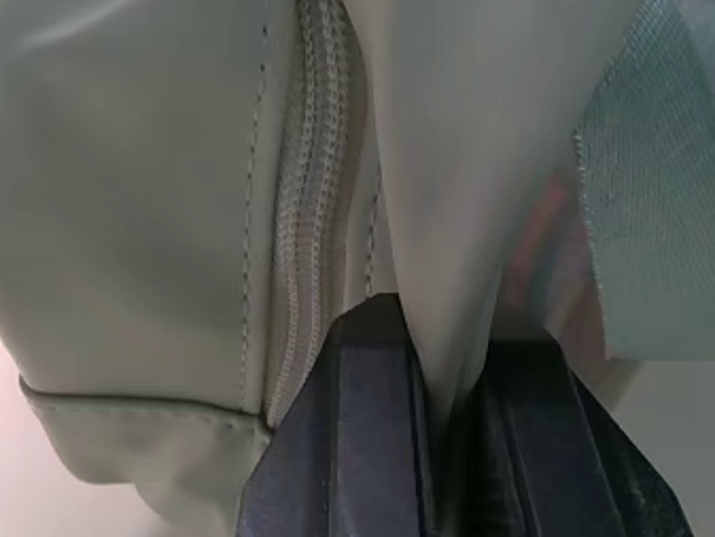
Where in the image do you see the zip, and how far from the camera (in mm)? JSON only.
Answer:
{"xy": [308, 175], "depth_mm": 105}

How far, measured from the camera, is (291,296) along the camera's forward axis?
0.379 feet

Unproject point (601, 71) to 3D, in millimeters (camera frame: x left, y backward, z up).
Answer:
(-20, -70, 17)

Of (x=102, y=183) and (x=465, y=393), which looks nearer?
(x=465, y=393)

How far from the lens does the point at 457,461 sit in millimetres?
79

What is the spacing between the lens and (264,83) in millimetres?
101

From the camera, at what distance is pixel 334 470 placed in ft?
0.215

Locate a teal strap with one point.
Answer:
(669,175)

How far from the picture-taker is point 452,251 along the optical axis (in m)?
0.075

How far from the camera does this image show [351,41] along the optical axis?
96 millimetres

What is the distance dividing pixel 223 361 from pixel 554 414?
67 mm

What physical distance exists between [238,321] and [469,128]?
0.057 metres

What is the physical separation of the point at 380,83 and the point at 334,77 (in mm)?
14

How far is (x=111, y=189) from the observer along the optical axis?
4.42 inches

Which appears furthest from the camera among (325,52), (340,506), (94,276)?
(94,276)

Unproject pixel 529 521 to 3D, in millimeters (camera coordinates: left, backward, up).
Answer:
(-13, -63, -19)

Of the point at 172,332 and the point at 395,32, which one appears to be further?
the point at 172,332

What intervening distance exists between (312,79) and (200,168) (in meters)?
0.020

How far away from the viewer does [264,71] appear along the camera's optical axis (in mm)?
101
